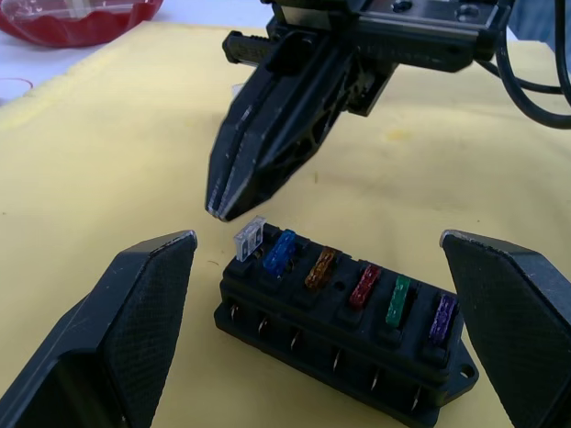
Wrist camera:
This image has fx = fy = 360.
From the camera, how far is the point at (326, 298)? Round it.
approximately 14 cm
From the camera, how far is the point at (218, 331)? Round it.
approximately 16 cm
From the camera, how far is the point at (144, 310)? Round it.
approximately 7 cm
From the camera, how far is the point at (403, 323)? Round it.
approximately 13 cm
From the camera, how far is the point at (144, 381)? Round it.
approximately 7 cm
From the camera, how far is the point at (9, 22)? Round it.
approximately 43 cm
